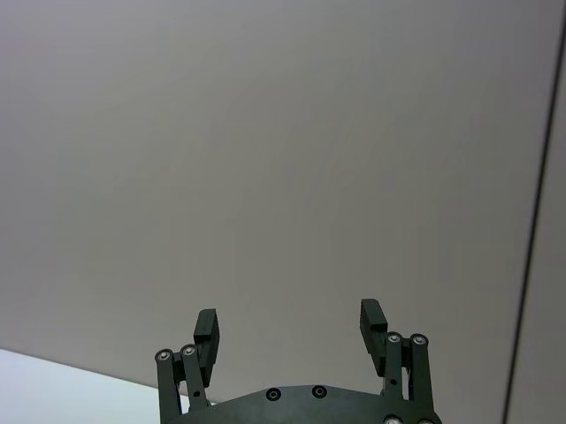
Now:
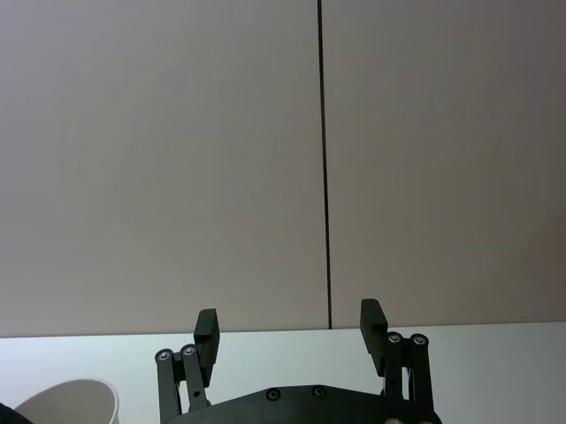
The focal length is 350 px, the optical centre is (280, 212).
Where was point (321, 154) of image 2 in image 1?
[532, 229]
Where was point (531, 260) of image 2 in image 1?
out of view
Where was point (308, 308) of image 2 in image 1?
out of view
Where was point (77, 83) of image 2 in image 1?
[241, 114]
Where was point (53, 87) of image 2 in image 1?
[215, 117]
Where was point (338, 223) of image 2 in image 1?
[540, 328]
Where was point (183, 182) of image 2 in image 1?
[335, 238]
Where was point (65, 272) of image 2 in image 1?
[178, 316]
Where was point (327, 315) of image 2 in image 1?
out of view
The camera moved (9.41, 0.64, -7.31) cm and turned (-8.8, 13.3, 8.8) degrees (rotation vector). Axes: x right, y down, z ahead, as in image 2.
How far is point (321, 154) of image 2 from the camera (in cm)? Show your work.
Same point in image 1: (532, 229)
Lens distortion: small
Corrected for the turn = (532, 229) rotated by (8.8, -13.3, -8.8) degrees = (423, 148)
Parallax in x = 423 - 321 = 102 px
Pixels from centre = 423 - 280 = 143 px
Depth = (focal length × move right - pixels from centre × move ahead) / parallax = (350 × 9.41 - 143 × (-7.31)) / 102 = (3293.5 - (-1045.33)) / 102 = 4338.83 / 102 = 42.5 cm
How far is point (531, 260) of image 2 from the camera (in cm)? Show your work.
Same point in image 1: out of view, so can't triangulate
Depth by eye ≈ 44.6 cm
